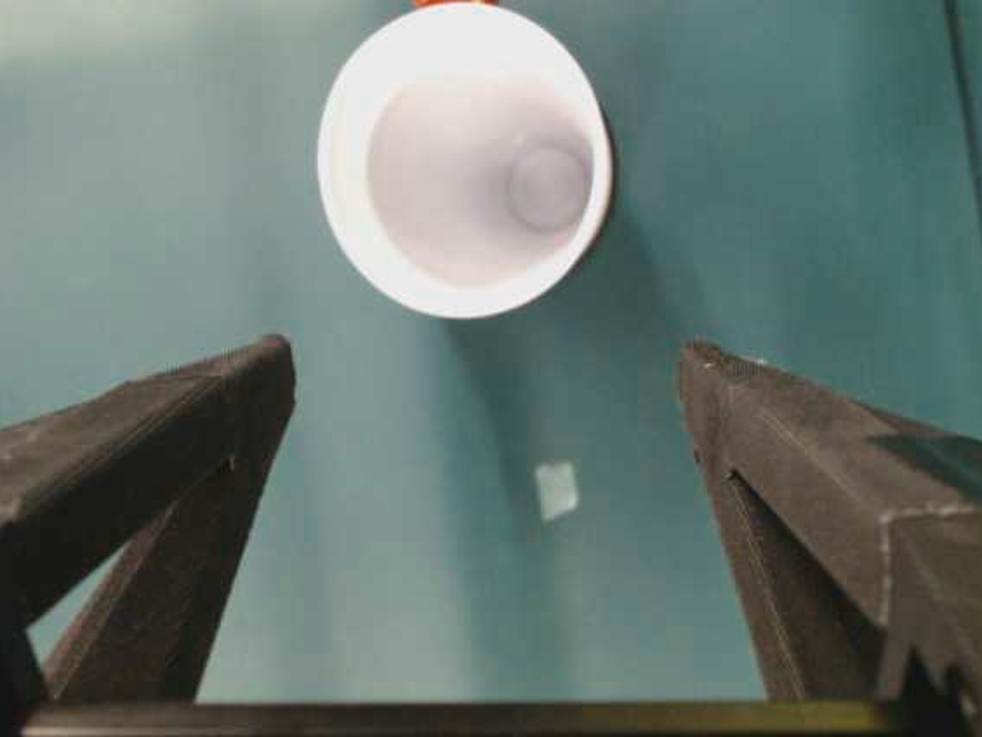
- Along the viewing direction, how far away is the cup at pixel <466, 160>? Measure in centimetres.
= 32.5
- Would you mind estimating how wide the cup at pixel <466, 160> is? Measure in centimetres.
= 7.3
